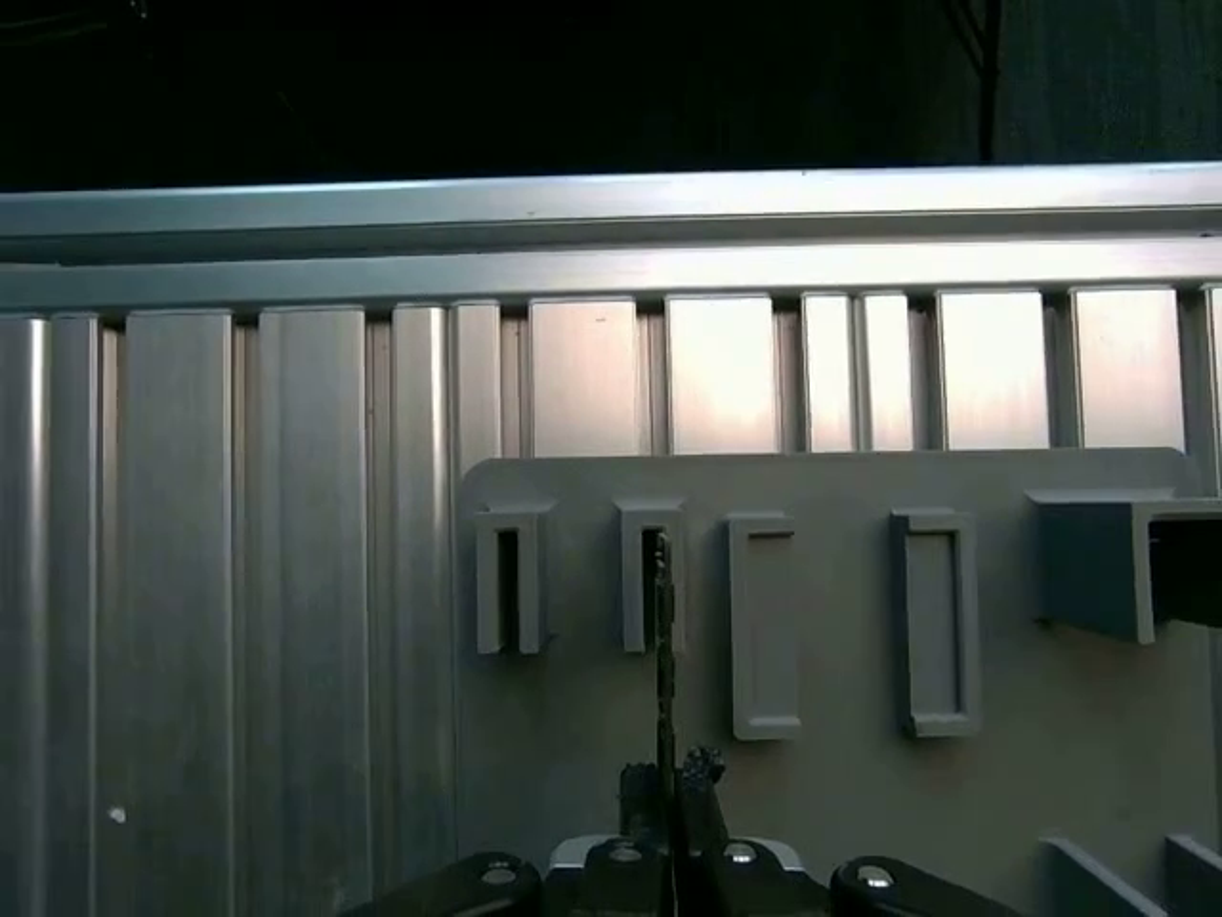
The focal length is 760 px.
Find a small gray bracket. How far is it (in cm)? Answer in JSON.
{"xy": [930, 539], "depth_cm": 20.1}
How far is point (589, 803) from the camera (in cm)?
20.8
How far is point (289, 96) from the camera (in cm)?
103.7
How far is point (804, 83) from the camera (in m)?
1.037
